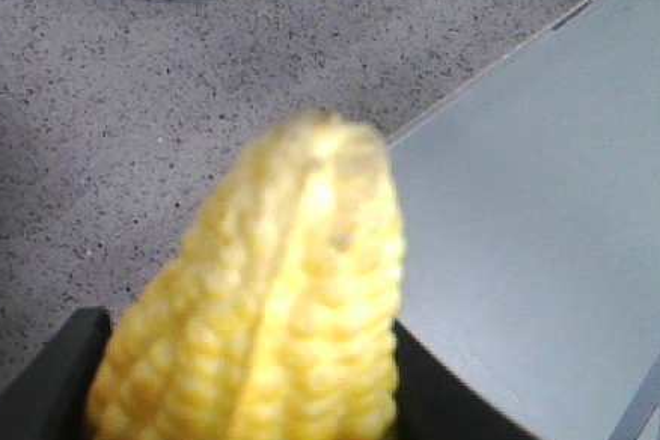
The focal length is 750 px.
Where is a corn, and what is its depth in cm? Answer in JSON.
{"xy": [243, 407], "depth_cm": 8.5}
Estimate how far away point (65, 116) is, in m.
0.389
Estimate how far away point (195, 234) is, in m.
0.093
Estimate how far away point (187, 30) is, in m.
0.423
